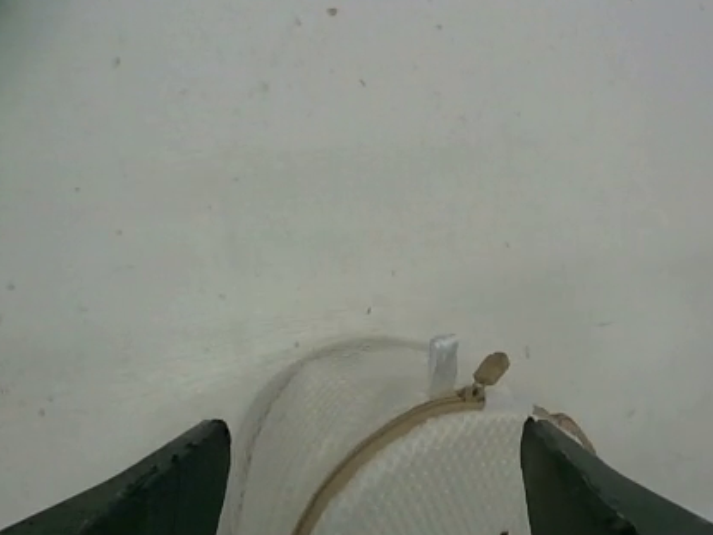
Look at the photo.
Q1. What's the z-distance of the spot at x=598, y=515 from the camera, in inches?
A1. Close to 3.4 inches.

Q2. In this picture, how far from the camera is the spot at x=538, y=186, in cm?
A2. Its depth is about 42.6 centimetres.

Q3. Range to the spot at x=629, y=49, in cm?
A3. Looks like 49.0 centimetres.

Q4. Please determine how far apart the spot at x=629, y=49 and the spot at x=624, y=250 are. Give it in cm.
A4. Around 16.1 centimetres.

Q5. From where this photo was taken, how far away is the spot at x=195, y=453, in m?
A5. I'd estimate 0.122 metres.

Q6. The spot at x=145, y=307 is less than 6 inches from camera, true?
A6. no

